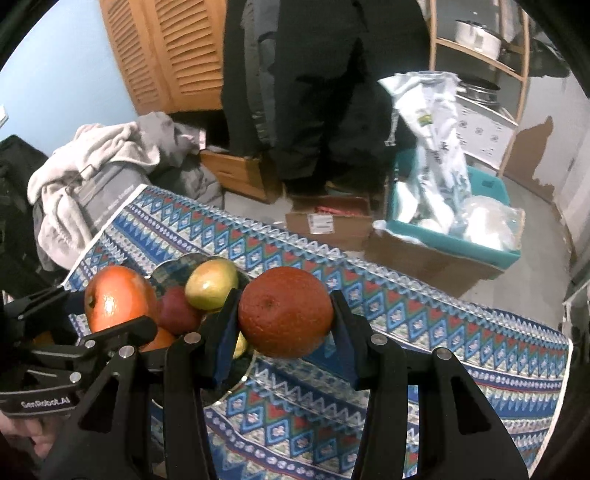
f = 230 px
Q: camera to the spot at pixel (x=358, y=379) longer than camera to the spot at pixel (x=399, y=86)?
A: no
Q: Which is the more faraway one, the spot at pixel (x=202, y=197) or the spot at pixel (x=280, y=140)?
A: the spot at pixel (x=202, y=197)
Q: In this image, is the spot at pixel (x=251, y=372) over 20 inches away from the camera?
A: no
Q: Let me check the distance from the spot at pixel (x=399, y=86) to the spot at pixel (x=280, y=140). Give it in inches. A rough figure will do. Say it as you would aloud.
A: eleven inches
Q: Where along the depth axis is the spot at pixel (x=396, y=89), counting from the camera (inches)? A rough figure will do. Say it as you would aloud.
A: twelve inches
